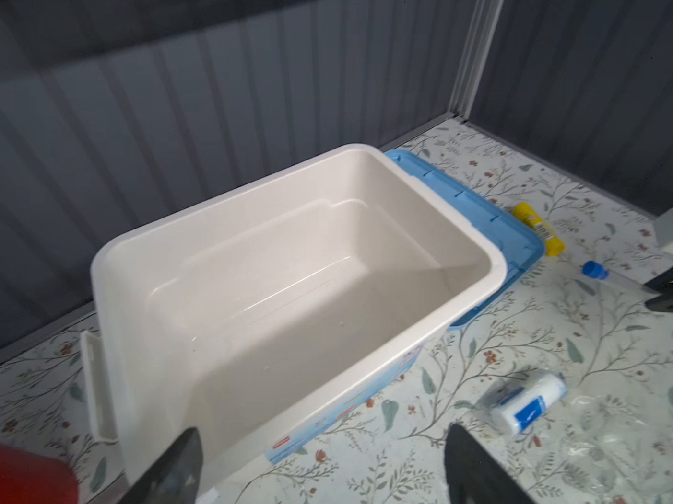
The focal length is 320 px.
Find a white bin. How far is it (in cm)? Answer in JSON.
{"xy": [268, 301], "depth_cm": 46.3}
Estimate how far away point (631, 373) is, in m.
0.393
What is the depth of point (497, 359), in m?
0.410
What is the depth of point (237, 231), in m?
0.378
